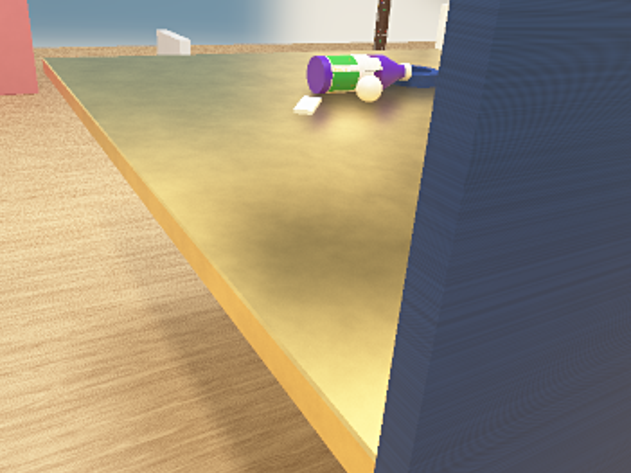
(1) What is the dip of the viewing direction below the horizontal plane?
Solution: 26°
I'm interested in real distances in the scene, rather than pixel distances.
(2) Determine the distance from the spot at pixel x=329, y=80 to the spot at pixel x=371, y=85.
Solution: 3 inches
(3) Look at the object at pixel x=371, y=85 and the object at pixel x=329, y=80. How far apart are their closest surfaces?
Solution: 1 inch
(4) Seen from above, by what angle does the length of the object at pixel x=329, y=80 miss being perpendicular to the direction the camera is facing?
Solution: 29°
